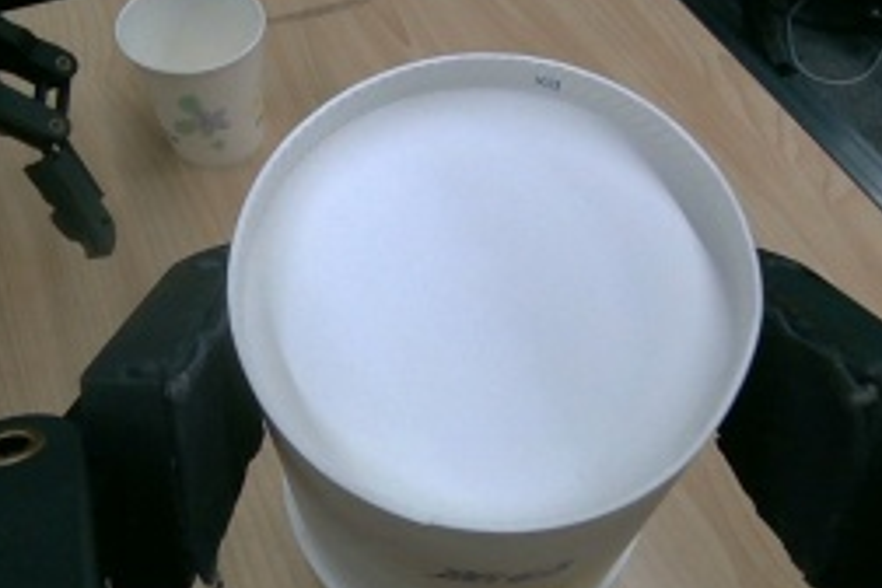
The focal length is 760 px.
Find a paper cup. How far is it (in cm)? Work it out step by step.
Location: (495, 271)
Edges: (266, 418), (754, 265)
Size in pixels = √((754 - 266)² + (418 - 265)²) = 511 px
True size ≈ 5.3 cm
Distance from the camera = focal length × true size / size in pixels = 760 × 5.3 / 511 = 7.9 cm
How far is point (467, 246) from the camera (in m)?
0.086
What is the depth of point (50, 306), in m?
0.374
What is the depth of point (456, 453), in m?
0.074
